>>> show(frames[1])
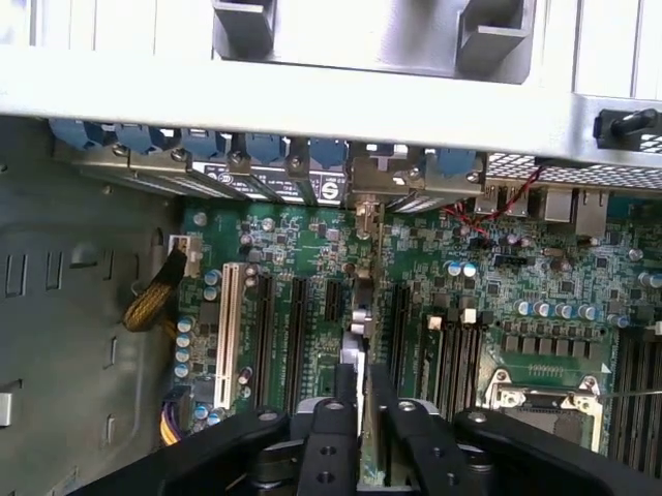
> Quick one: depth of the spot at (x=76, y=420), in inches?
Around 6.7 inches.
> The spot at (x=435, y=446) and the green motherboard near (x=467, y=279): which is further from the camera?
My answer is the green motherboard near (x=467, y=279).
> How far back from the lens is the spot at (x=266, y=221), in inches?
Maybe 9.9 inches.
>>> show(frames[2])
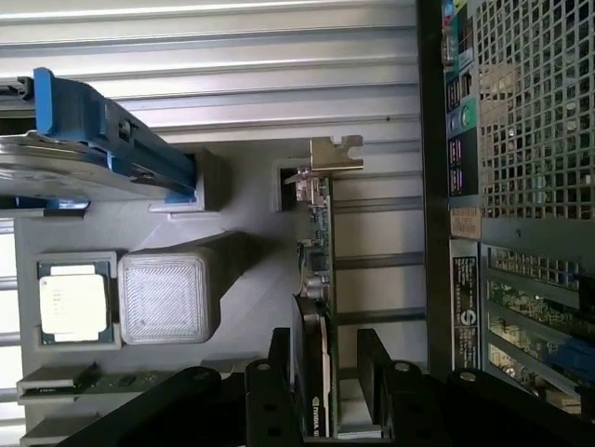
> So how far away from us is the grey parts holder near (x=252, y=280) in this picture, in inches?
Somewhere near 9.9 inches.
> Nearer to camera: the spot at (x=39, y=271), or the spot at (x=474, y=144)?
Should be the spot at (x=474, y=144).
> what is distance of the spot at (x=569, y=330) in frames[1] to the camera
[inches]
It's 9.9 inches away.
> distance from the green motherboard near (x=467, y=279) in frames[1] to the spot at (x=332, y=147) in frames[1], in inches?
Best guess: 6.2 inches.
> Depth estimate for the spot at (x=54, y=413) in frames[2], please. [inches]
That's 9.8 inches.
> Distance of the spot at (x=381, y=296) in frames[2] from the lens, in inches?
Looks like 10.2 inches.
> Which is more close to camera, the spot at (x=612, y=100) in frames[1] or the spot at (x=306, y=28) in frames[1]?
That would be the spot at (x=612, y=100) in frames[1].
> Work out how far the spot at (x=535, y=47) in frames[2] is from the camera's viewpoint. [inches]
About 5.9 inches from the camera.
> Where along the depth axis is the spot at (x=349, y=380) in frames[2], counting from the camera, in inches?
10.3 inches.
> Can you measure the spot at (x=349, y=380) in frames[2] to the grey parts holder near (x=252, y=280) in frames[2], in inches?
I get 3.9 inches.
